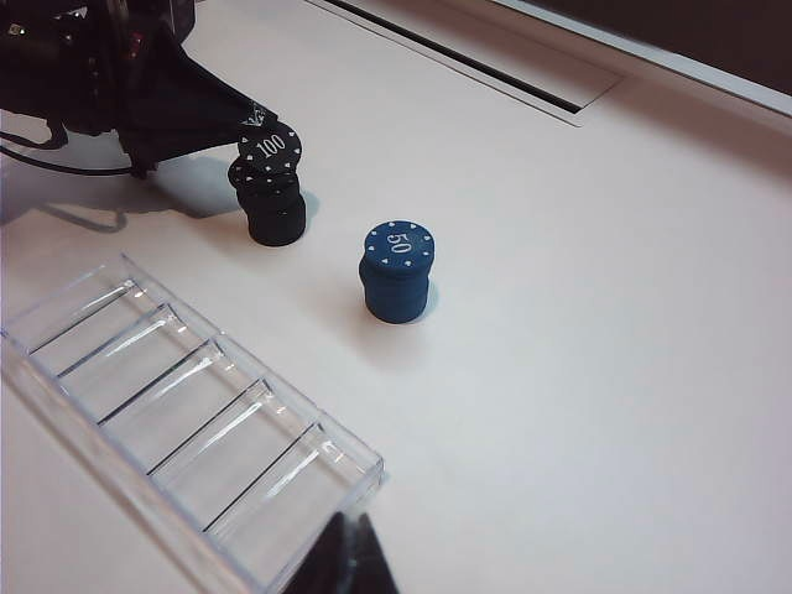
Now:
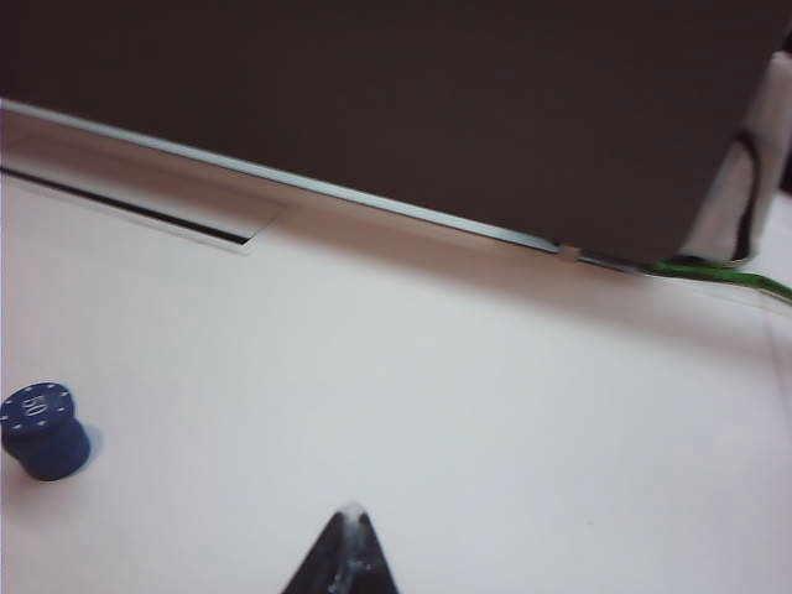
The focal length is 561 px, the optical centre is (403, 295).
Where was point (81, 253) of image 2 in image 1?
[408, 95]
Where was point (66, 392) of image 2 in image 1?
[429, 237]
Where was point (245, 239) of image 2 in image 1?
[578, 108]
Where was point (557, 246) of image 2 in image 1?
out of view
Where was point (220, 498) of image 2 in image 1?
[560, 393]
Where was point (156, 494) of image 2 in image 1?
[491, 368]
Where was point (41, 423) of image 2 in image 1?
[408, 264]
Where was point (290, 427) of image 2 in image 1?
[637, 337]
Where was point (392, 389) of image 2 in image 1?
[767, 326]
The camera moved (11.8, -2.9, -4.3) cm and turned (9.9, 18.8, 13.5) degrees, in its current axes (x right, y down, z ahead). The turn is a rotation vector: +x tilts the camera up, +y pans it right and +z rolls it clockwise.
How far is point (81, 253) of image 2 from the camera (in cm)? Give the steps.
Same point in image 1: (408, 95)
Lens distortion: small
With the camera's turn undone = (408, 95) rotated by (-9.9, -18.8, -13.5) degrees = (185, 216)
Shift in x = 185 - 81 = 104 px
Pixels from centre = 185 - 403 = -218 px
Depth = (focal length * move right - pixels from centre * move ahead) / shift = (561 * 11.8 - (-218) * (-4.3)) / 104 = (6619.8 - 937.4) / 104 = 5682.4 / 104 = 54.6 cm
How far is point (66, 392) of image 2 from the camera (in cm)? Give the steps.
Same point in image 1: (429, 237)
Lens distortion: small
With the camera's turn undone = (429, 237) rotated by (-9.9, -18.8, -13.5) degrees = (239, 352)
Shift in x = 239 - 66 = 173 px
Pixels from centre = 239 - 403 = -164 px
Depth = (focal length * move right - pixels from centre * move ahead) / shift = (561 * 11.8 - (-164) * (-4.3)) / 173 = (6619.8 - 705.2) / 173 = 5914.6 / 173 = 34.2 cm
